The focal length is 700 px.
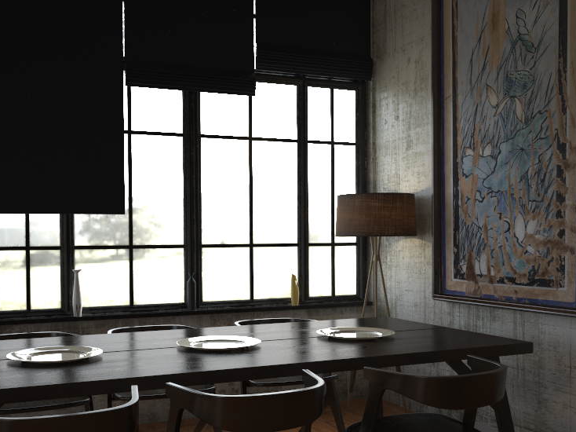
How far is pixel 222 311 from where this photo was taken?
6.44m

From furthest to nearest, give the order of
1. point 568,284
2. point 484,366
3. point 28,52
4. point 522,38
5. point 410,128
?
point 410,128
point 28,52
point 522,38
point 568,284
point 484,366

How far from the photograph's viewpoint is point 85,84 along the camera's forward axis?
6029 millimetres

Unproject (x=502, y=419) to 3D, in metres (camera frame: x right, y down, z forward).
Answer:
(1.34, 1.27, 4.37)

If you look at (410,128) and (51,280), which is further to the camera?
(410,128)

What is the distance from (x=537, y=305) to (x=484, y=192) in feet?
3.48

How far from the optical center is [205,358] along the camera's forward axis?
3.82 metres

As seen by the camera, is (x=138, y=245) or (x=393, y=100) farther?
(x=393, y=100)

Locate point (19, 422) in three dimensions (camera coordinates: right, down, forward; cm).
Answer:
(-102, 78, 255)

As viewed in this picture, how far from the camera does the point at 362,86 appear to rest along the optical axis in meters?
7.34

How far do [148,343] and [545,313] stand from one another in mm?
2836

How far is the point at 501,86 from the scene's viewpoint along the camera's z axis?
5609 millimetres

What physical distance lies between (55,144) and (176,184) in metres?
1.15

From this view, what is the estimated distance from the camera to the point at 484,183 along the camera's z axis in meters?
5.76

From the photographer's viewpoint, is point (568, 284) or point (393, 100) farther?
point (393, 100)

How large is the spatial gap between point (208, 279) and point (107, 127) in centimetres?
167

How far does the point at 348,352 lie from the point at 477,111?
2731mm

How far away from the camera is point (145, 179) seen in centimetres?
632

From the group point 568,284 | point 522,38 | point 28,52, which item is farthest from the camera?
point 28,52

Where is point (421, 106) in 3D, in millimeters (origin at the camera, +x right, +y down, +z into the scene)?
(1235, -1016, 6626)

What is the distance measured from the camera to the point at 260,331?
16.1ft

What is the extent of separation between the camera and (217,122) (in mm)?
6650

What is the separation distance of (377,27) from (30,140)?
3660mm
